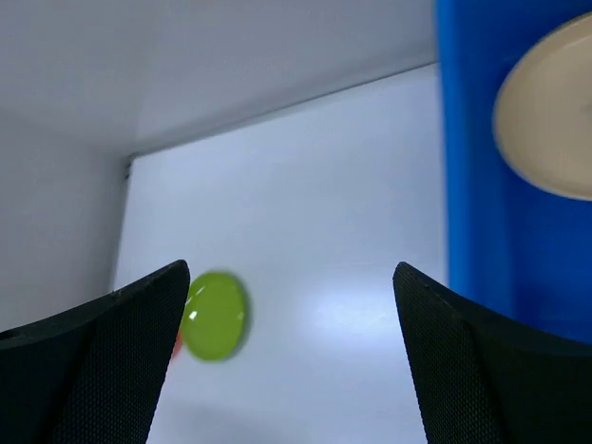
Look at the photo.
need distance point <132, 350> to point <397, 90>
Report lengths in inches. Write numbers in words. Twenty-one inches
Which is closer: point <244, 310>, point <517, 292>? Point <517, 292>
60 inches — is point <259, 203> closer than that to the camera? Yes
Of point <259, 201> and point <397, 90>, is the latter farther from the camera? No
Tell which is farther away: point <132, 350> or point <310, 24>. Point <310, 24>
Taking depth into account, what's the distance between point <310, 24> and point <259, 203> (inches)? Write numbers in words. Eleven inches
